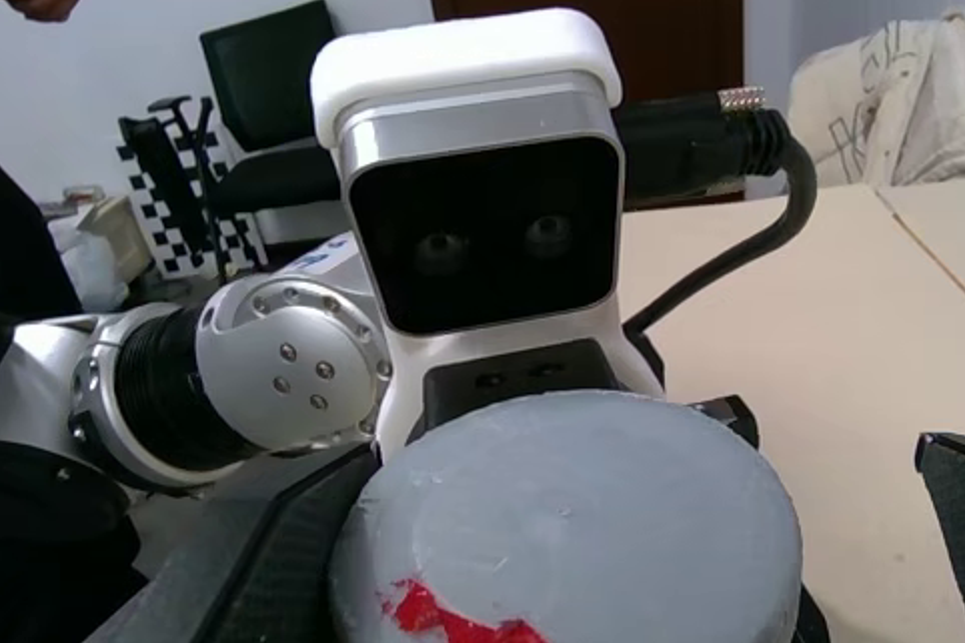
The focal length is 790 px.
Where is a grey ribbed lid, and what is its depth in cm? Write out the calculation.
Position in the image: (611, 521)
Edges: (333, 588), (799, 588)
Apparent size = 799 - 333 = 466 px
True size ≈ 4.5 cm
Depth = focal length · true size / apparent size = 790 · 4.5 / 466 = 7.6 cm
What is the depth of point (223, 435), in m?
0.25
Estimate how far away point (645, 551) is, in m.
0.07
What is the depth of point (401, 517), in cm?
8.3
